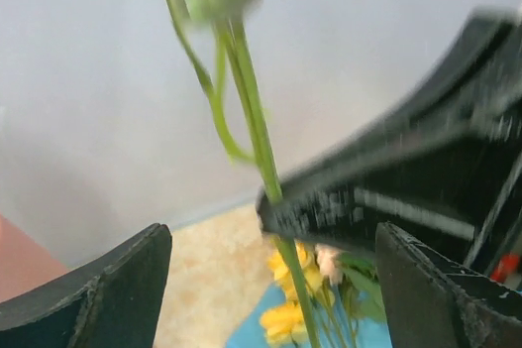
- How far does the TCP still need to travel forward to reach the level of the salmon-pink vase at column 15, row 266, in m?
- approx. 0.070 m
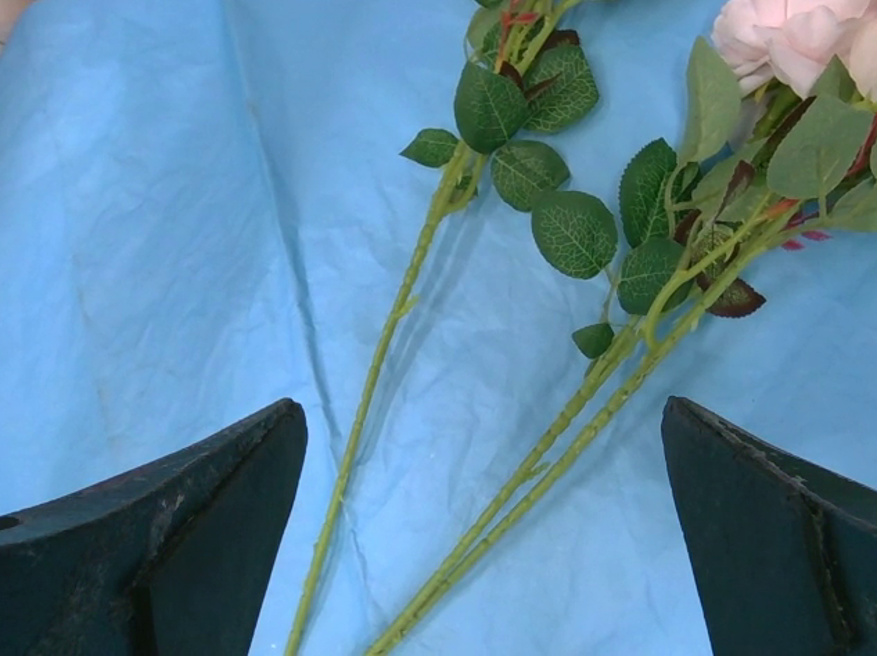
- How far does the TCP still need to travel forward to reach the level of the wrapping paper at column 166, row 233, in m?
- approx. 0.172 m
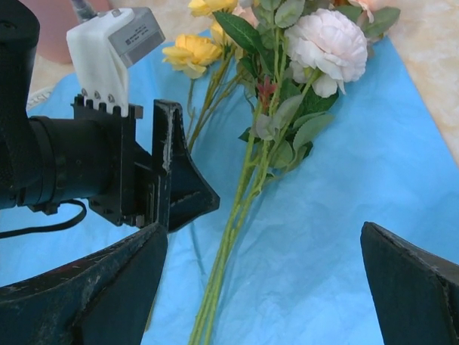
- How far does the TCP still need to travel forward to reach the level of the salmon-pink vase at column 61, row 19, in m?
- approx. 0.330 m
